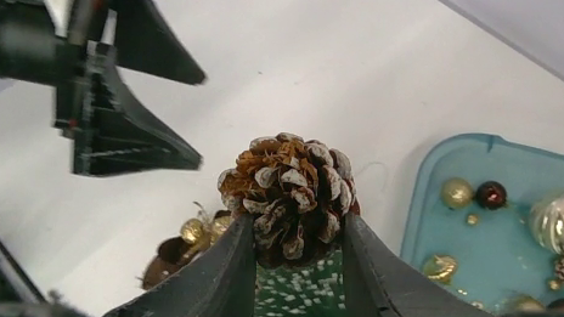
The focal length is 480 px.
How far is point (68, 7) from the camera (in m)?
0.26
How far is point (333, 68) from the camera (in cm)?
70.1
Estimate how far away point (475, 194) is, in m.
0.59
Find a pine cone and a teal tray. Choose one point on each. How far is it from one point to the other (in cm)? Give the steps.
Pine cone: pixel (288, 180), depth ≈ 14.0 cm
Teal tray: pixel (505, 265), depth ≈ 56.7 cm
Offset in the image plane ≈ 27.0 cm
Depth offset = 56.7 - 14.0 = 42.7 cm
Straight-line distance = √(offset in the image plane² + depth offset²) = √(27.0² + 42.7²) = 50.5 cm
